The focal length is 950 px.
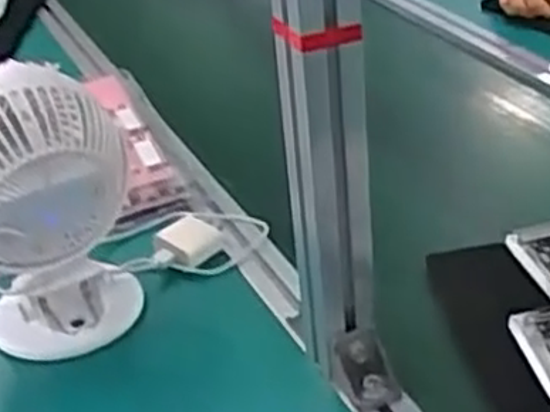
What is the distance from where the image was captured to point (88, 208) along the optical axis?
716mm

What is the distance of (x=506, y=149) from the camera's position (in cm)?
108.3

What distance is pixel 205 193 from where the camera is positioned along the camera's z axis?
0.90 metres

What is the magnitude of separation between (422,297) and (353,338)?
114 millimetres

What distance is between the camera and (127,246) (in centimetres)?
82.6

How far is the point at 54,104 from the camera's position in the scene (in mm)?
684

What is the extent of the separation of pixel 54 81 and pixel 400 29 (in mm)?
643

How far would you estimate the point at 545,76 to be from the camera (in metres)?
1.09

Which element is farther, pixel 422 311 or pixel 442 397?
pixel 422 311

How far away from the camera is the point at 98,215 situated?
29.10 inches

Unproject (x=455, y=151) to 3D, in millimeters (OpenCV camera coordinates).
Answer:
(217, -66, 1136)

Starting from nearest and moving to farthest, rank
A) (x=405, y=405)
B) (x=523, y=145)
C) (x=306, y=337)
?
1. (x=405, y=405)
2. (x=306, y=337)
3. (x=523, y=145)

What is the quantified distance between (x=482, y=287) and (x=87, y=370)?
30.6cm

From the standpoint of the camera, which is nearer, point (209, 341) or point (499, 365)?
point (499, 365)

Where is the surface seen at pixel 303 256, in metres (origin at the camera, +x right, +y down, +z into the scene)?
(0.021, 0.037, 0.702)

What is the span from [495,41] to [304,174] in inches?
24.76

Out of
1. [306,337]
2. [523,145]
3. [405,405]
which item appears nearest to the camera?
[405,405]

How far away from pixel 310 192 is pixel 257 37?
89.7cm

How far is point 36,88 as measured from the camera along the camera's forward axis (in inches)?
26.87

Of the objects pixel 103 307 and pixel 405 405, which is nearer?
pixel 405 405

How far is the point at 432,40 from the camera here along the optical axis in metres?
1.22

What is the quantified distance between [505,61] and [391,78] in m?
0.14

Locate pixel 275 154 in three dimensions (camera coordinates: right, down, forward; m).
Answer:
(0.001, -0.088, 1.625)
